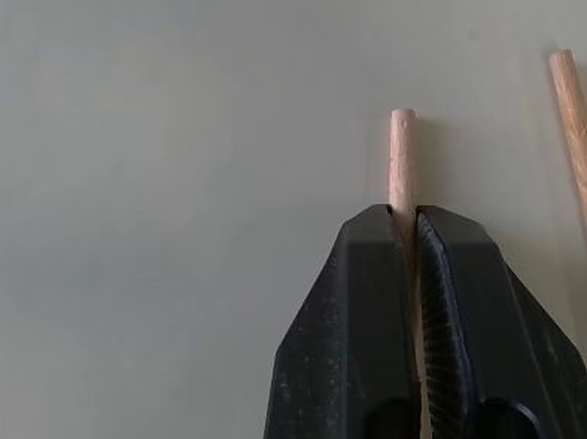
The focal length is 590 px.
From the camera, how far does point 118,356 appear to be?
100 millimetres

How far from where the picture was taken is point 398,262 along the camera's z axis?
0.075m

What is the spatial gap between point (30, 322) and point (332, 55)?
0.069 metres

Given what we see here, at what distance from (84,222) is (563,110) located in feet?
0.295

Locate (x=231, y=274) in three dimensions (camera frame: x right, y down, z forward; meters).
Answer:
(-0.010, 0.009, 0.103)

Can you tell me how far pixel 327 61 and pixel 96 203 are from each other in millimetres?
48

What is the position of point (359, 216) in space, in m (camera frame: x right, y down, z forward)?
(0.011, -0.001, 0.095)

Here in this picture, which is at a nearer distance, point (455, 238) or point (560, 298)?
point (455, 238)

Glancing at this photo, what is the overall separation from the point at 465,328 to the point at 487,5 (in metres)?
0.075

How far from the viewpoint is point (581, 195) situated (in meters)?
0.107

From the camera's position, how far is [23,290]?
10.2 cm

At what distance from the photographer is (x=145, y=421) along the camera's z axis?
0.323 ft

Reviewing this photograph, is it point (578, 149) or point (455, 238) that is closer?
point (455, 238)

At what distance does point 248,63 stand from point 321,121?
0.057 ft

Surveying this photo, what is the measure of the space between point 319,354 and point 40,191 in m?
0.063

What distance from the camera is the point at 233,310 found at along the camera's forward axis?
102mm

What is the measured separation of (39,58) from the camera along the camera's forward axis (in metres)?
0.109

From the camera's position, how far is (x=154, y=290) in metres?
0.102

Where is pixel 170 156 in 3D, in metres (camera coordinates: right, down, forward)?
(-0.021, -0.011, 0.106)

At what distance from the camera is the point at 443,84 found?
0.363 feet
